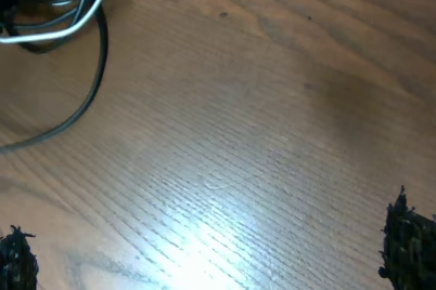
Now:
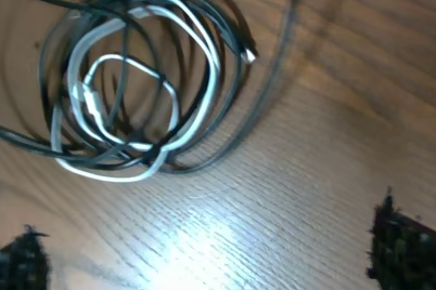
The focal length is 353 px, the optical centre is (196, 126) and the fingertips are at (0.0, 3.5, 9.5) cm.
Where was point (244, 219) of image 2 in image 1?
[269, 207]
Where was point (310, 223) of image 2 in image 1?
[339, 208]
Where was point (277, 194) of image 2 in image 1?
[304, 180]
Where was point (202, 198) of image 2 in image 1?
[223, 188]
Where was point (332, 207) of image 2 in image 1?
[362, 191]
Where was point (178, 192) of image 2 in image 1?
[197, 183]
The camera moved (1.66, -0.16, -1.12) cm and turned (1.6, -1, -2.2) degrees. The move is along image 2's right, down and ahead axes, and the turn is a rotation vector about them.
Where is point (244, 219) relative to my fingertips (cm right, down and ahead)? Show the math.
In image 1: (269, 207)
Lens distortion: small
Corrected for the turn = (269, 207) rotated by (-1.6, 1, 2.2) degrees = (273, 221)
Parallax in x = 273 - 244 = 29 px
Pixels from centre = 273 - 196 = 77 px
Depth = (focal length * move right - pixels from centre * move ahead) / parallax = (353 * 1.66 - 77 * (-1.12)) / 29 = (585.98 - (-86.24)) / 29 = 672.22 / 29 = 23.2 cm
Right of the camera = (x - centre x) * depth / focal length = (244 - 196) * 23.2 / 353 = 3.2 cm
Down from the camera = (y - centre y) * depth / focal length = (219 - 126) * 23.2 / 353 = 6.1 cm
Offset = (right, down, depth) - fingertips = (3.2, 6.1, 23.2) - (0.0, 3.5, 9.5) = (3.2, 2.6, 13.7) cm
Would closing now pinch that exact spot? no
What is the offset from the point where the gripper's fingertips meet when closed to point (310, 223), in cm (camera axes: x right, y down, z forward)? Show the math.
In image 1: (339, 208)
Lens distortion: small
Corrected for the turn = (339, 208) rotated by (-1.6, 1, 2.2) degrees = (344, 225)
Parallax in x = 344 - 310 = 34 px
Pixels from centre = 344 - 196 = 148 px
Depth = (focal length * move right - pixels from centre * move ahead) / parallax = (353 * 1.66 - 148 * (-1.12)) / 34 = (585.98 - (-165.76)) / 34 = 751.74 / 34 = 22.1 cm
Right of the camera = (x - centre x) * depth / focal length = (310 - 196) * 22.1 / 353 = 7.1 cm
Down from the camera = (y - centre y) * depth / focal length = (223 - 126) * 22.1 / 353 = 6.1 cm
Offset = (right, down, depth) - fingertips = (7.1, 6.1, 22.1) - (0.0, 3.5, 9.5) = (7.1, 2.6, 12.6) cm
Would closing now pinch that exact spot? no
